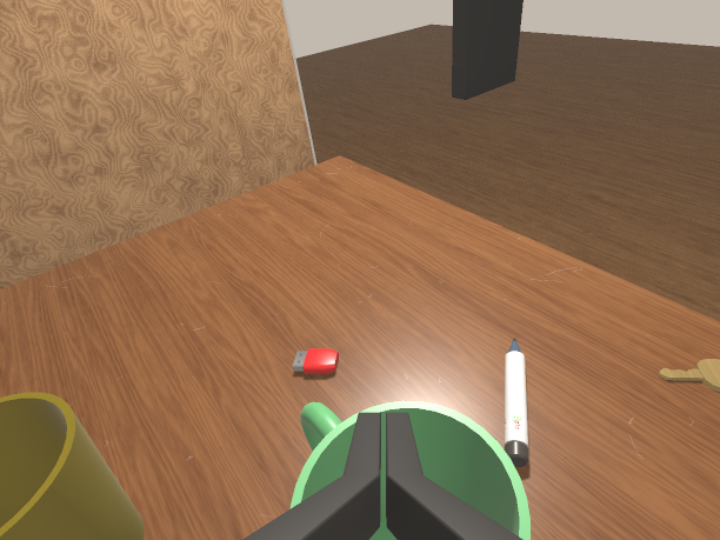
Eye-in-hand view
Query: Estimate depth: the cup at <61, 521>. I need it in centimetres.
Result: 15.7 centimetres.
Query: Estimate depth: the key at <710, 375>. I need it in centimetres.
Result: 23.4 centimetres.
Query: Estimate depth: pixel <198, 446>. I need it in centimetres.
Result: 25.0 centimetres.
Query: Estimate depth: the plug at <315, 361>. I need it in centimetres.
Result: 27.8 centimetres.
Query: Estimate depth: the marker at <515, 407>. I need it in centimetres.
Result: 22.7 centimetres.
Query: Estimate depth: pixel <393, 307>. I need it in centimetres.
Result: 32.3 centimetres.
